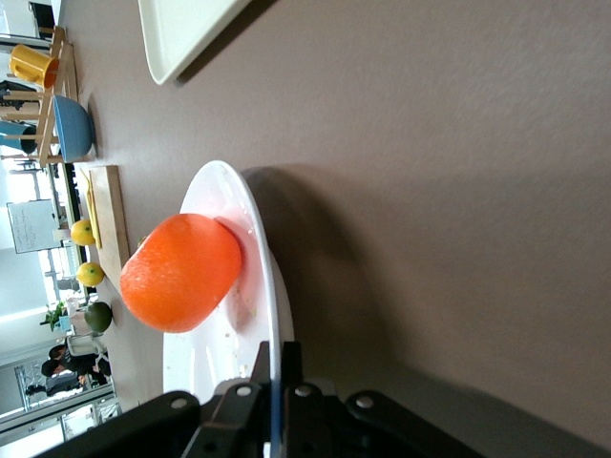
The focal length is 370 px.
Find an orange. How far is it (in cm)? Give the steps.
Location: (185, 266)
Endpoints: (142, 322), (218, 223)
Span in the image = √((218 - 142)² + (322 - 223)²) = 125 px
Actual span ≈ 6.8 cm
Depth = focal length × actual span / span in the image = 370 × 6.8 / 125 = 20.1 cm
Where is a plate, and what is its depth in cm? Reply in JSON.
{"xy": [179, 29], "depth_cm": 28.2}
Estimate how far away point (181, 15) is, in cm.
27.3
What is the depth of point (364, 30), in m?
0.137
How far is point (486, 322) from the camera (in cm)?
11.6
